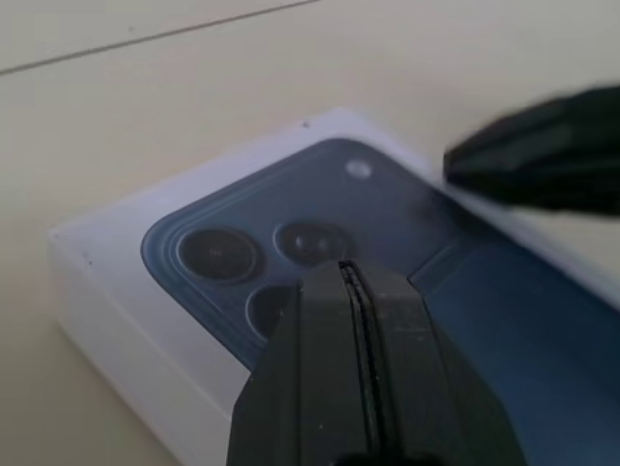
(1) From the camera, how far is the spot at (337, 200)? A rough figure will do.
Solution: 14 cm
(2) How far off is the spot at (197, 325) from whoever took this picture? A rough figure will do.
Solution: 10 cm
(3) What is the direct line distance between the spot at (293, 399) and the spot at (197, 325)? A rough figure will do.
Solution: 4 cm
